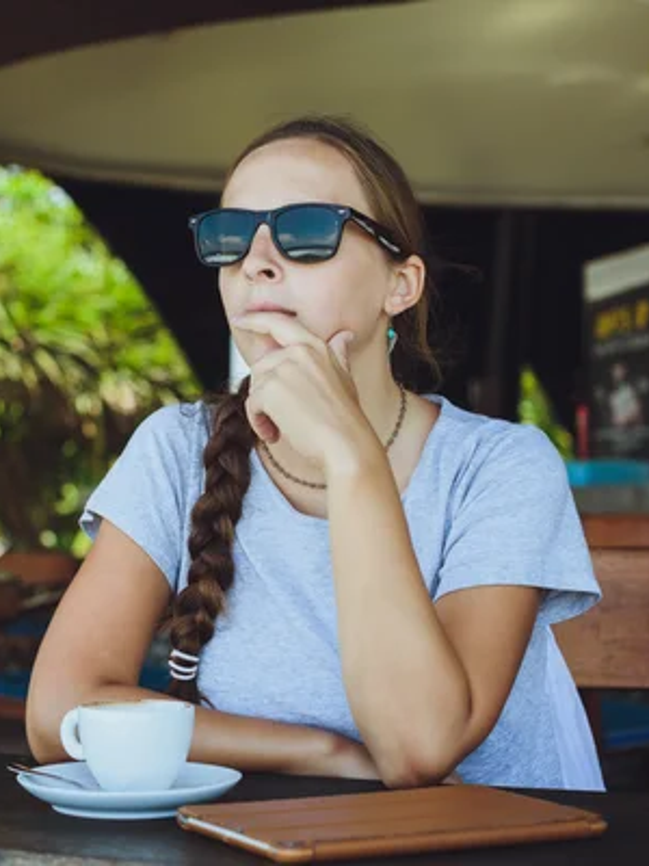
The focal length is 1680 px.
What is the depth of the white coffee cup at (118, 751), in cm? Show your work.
Opposite edges: (60, 740), (192, 740)
Physical size ≈ 9.3 cm
Apparent size = 192 - 60 = 132 px
Distance from the camera = focal length · physical size / apparent size = 1680 · 9.3 / 132 = 118.4 cm
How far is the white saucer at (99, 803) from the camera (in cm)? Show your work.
Opposite edges: (14, 777), (241, 780)
Physical size ≈ 15.6 cm
Apparent size = √((241 - 14)² + (780 - 777)²) = 227 px
Distance from the camera = focal length · physical size / apparent size = 1680 · 15.6 / 227 = 115.5 cm
